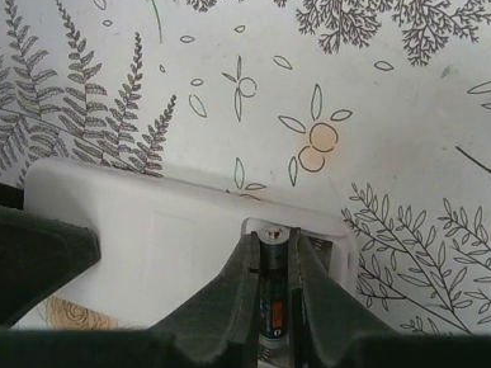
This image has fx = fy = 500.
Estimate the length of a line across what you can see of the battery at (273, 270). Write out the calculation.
True span ~ 3.8 cm
Edge pixels: (273, 226), (273, 345)
Span in the image = 345 - 226 = 119 px
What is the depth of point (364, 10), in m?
0.148
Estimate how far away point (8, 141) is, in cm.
22.0
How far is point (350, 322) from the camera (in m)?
0.083
